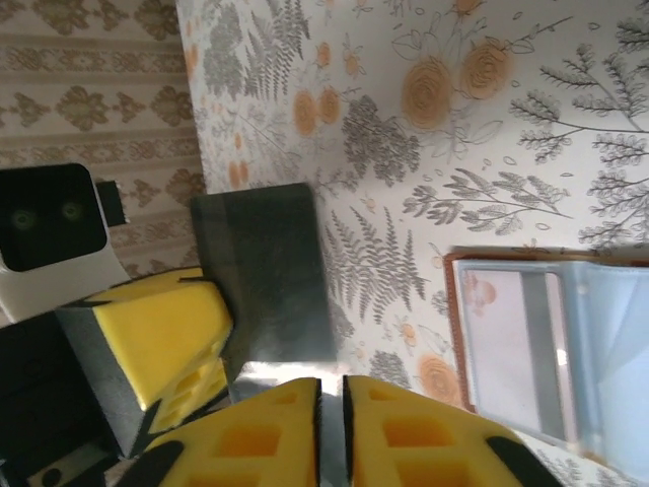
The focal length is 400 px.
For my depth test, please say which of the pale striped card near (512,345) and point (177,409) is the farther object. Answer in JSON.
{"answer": "pale striped card near (512,345)"}
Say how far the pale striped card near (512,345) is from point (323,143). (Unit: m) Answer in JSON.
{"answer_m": 0.22}
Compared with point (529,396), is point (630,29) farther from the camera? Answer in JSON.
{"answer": false}
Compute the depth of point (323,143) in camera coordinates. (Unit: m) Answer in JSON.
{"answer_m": 0.34}
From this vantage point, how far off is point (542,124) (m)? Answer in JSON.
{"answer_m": 0.18}
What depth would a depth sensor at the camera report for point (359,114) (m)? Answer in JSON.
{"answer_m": 0.29}
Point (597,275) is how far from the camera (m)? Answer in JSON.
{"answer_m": 0.17}
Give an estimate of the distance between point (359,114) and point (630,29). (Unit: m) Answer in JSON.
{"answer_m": 0.17}
